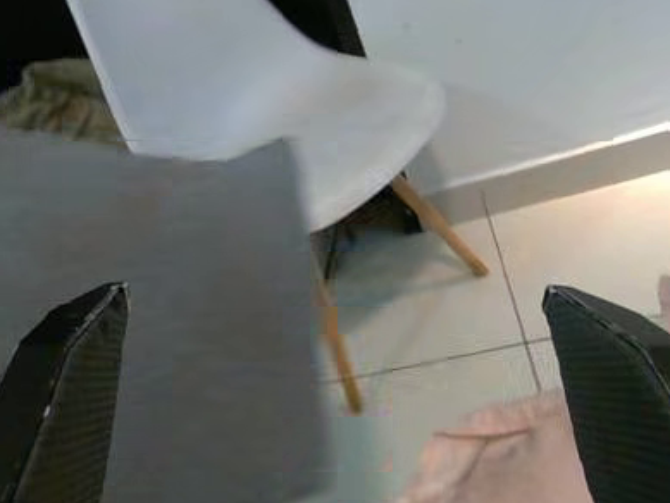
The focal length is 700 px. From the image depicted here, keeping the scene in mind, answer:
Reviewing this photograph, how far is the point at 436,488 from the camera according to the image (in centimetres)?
47.8

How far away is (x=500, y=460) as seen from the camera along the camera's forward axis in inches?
18.05

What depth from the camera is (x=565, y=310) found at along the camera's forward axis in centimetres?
11.2

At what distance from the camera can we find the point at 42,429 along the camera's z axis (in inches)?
2.97

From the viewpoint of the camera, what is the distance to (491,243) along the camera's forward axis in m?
1.388

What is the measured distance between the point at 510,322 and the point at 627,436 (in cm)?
116.0

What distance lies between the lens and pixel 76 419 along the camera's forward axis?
86 millimetres

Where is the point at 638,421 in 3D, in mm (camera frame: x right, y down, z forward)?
(37, 21, 90)

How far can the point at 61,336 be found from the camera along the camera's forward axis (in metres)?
0.089

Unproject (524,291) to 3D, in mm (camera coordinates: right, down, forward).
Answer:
(330, 69, 1260)

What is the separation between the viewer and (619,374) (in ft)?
0.309

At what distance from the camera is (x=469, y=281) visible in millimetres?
1333

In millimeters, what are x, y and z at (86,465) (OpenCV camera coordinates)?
(-32, 27, 88)

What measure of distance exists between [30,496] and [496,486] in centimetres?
41.7
